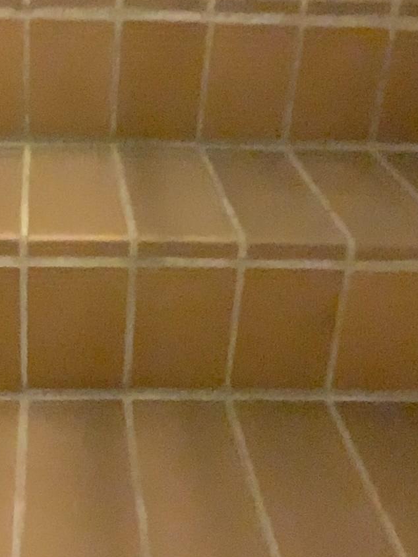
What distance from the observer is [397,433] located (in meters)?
1.05

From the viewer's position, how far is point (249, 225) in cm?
102

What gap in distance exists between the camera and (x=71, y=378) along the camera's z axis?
1.06 meters

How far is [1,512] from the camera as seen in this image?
892 mm

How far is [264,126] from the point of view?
1.24 m

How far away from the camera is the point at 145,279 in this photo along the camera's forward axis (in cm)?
100

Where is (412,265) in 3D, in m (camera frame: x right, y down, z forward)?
(0.19, -0.01, 1.01)

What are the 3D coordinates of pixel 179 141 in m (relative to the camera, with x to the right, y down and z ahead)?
(-0.03, -0.16, 1.23)

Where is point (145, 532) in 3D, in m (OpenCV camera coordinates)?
(-0.05, 0.21, 0.89)

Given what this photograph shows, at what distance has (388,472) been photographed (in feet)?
3.27

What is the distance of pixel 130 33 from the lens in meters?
1.16

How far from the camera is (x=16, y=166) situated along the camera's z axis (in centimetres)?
113
